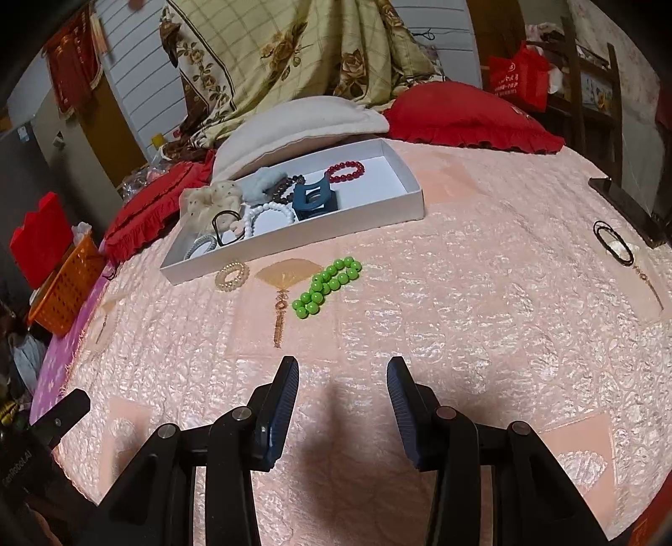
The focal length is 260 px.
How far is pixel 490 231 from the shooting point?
0.218 m

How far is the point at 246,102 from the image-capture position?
2.481 ft

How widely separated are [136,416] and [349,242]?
29.2 cm

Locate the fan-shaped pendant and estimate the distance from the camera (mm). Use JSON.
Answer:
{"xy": [288, 271], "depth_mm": 255}

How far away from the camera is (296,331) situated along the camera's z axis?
20.6cm

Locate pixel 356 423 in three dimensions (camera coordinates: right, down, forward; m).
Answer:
(0.012, 0.078, 0.148)

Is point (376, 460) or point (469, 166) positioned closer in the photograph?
point (376, 460)

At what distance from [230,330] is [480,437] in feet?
0.712

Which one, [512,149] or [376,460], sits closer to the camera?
[376,460]

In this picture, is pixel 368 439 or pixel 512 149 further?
pixel 512 149

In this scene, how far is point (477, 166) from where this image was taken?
30.3 centimetres

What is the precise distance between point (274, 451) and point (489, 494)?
4.91 inches

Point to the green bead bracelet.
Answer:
[328,286]

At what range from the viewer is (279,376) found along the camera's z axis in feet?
0.334

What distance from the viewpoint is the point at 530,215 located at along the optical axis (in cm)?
21.8

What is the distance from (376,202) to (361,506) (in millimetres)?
248

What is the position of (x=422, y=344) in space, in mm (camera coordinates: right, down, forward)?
(58, 32, 170)

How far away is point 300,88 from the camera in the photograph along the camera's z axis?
65.9cm

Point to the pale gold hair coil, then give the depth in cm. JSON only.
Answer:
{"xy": [232, 275], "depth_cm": 27.8}

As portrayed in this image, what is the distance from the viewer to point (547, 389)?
0.395 ft
